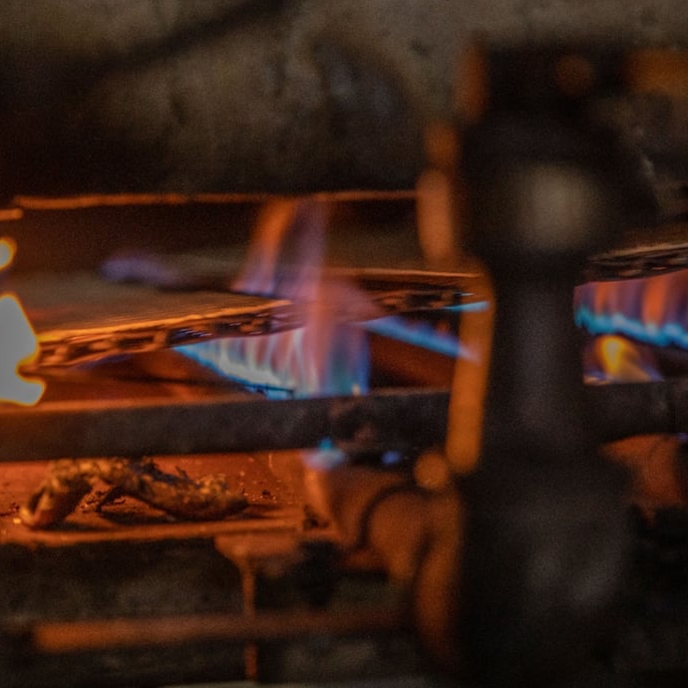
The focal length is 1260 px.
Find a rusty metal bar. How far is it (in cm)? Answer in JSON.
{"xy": [210, 629], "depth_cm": 44.3}
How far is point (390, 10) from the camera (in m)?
0.524
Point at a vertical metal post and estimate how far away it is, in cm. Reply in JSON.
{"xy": [536, 373], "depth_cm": 41.8}
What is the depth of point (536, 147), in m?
0.398
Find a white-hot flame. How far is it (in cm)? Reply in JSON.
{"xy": [4, 342], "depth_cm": 55.9}
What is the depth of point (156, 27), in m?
0.517
